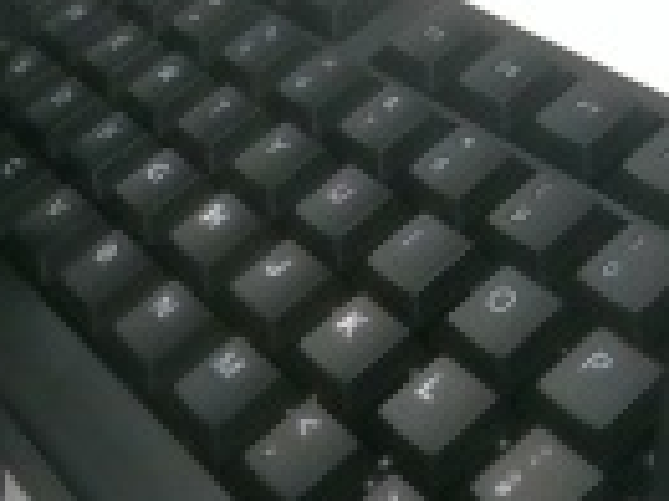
Judging from the image, how far is the keys at [421, 253] from pixel [457, 391]? No need to be exact.
Approx. 1 inch

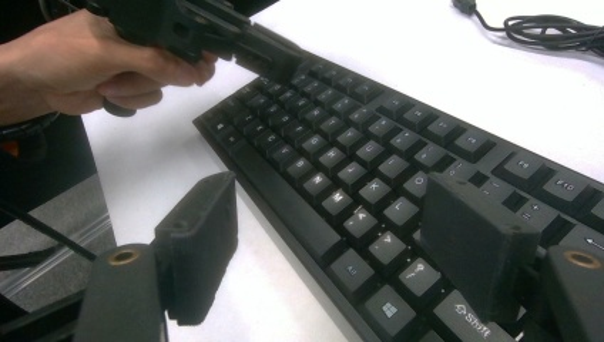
Judging from the image, how far is pixel [146, 39] from the Shift key at [465, 318]? No need to be exact.
Approx. 9 inches

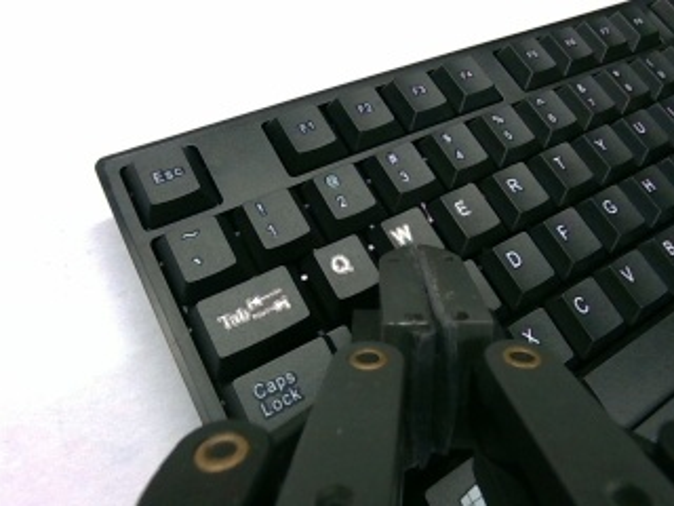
Judging from the image, how far is pixel [5, 308] from the keyboard at [565, 211]? No need to be exact.
Approx. 6 inches

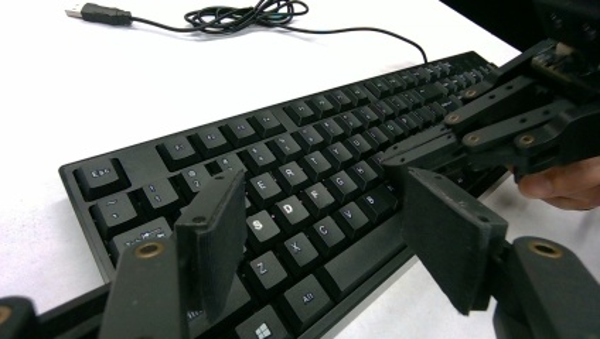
Judging from the image, how far is pixel [507, 65] from the USB plug at [92, 13]? No need to be exact.
Approx. 12 inches

